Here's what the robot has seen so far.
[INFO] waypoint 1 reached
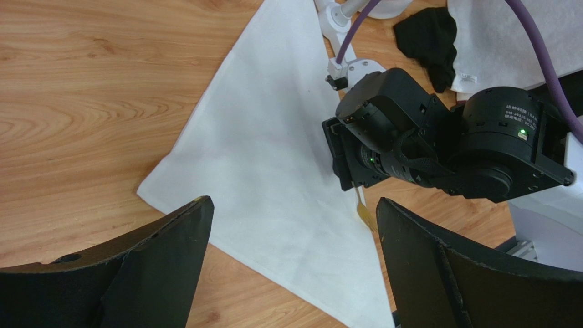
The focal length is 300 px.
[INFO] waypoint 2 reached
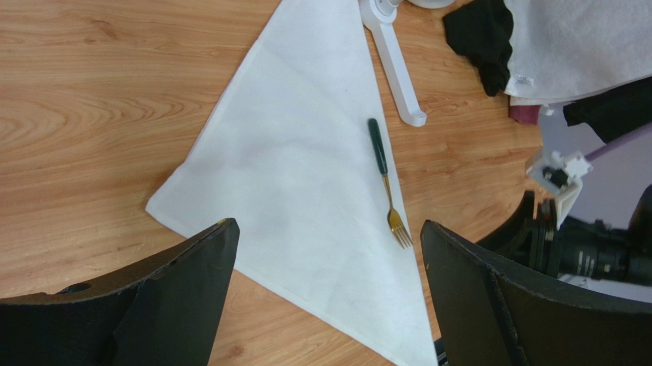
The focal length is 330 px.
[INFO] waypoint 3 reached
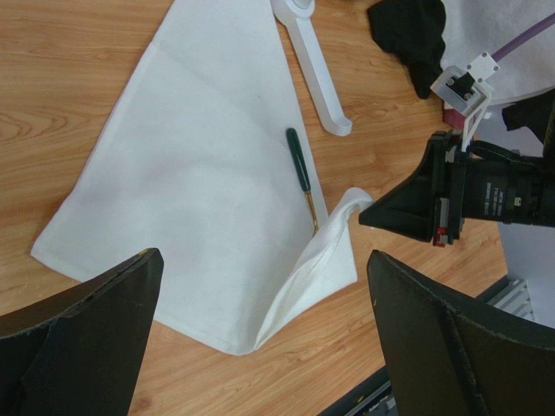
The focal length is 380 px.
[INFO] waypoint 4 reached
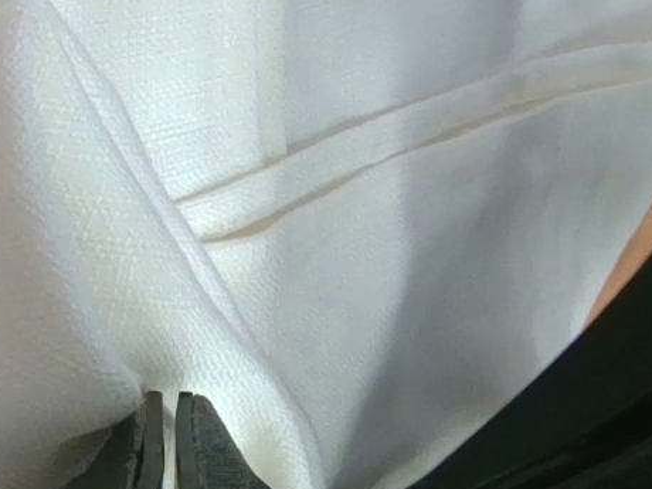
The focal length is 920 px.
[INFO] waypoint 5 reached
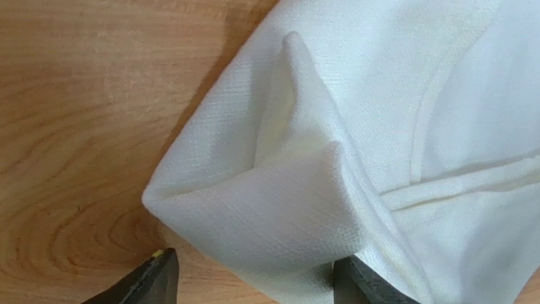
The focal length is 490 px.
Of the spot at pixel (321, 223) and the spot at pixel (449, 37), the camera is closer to the spot at pixel (321, 223).
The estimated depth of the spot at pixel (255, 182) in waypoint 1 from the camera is 0.416 m.
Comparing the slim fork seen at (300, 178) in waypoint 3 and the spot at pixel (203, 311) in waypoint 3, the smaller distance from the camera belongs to the spot at pixel (203, 311) in waypoint 3.
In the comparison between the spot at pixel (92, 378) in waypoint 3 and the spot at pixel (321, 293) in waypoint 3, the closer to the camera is the spot at pixel (92, 378) in waypoint 3.
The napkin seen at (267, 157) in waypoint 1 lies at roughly 0.431 m from the camera.
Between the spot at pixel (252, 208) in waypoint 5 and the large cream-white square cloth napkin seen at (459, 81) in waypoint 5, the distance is 0.114 m.
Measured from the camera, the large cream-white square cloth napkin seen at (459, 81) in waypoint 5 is 0.203 m away.
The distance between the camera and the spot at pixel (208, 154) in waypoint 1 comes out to 0.389 m.
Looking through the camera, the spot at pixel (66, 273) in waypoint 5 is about 0.133 m away.
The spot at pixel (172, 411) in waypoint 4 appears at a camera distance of 0.145 m.
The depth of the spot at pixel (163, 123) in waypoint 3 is 0.383 m.
